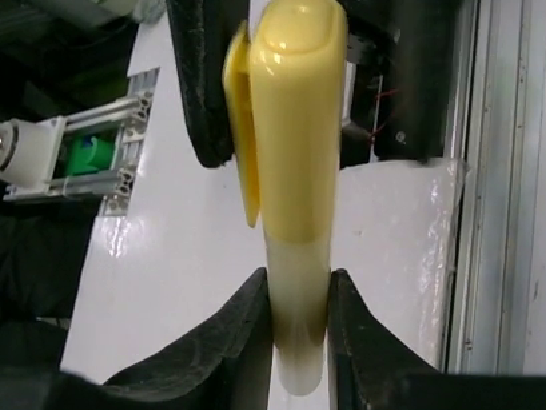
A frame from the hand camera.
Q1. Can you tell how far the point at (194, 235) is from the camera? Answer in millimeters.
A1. 665

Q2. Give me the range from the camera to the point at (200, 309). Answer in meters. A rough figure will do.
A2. 0.62

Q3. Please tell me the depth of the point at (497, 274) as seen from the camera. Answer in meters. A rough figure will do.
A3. 0.40

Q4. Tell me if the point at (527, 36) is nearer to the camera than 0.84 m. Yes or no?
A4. Yes.

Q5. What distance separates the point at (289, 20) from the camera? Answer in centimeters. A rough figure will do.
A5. 8

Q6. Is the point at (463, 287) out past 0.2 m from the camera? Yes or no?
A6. Yes.

